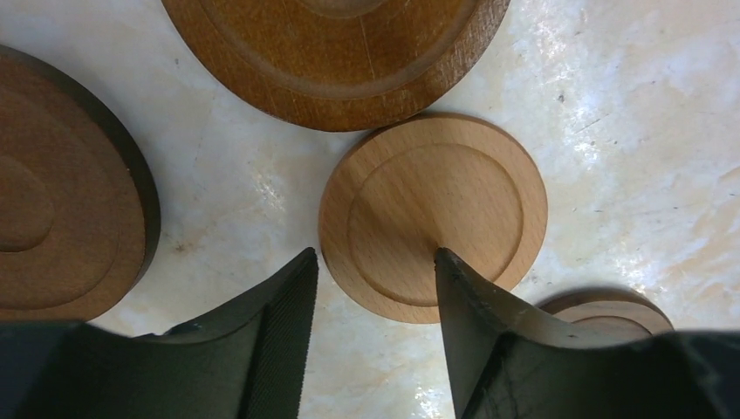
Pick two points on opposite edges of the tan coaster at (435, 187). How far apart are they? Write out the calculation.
True size ≈ 8.9 cm
Edges: (327, 262), (536, 169)
Size in pixels = sqrt((536 - 327)^2 + (262 - 169)^2) = 229 px
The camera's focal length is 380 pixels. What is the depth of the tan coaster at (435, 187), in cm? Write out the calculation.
Distance = focal length * true size / size in pixels = 380 * 8.9 / 229 = 14.8 cm
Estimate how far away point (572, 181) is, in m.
0.15
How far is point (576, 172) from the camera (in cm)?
14.8
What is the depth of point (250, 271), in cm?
15.8
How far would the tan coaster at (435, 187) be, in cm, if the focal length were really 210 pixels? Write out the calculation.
Distance = focal length * true size / size in pixels = 210 * 8.9 / 229 = 8.2 cm
